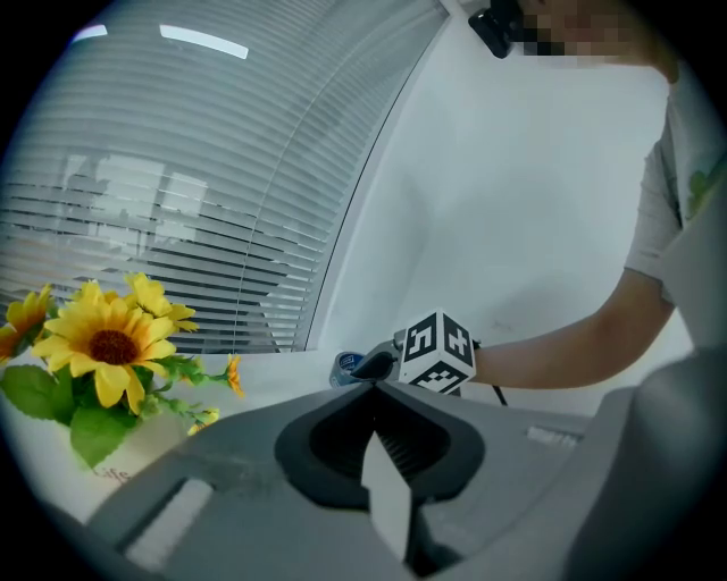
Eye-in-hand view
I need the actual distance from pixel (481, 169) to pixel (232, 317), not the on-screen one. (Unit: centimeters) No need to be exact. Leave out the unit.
79
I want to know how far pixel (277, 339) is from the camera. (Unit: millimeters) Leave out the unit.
357
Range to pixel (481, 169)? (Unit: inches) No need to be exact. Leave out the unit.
17
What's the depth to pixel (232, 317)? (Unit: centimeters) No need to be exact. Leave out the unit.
29
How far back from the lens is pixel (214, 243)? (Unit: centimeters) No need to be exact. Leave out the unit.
23
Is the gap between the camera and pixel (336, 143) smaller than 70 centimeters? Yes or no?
yes
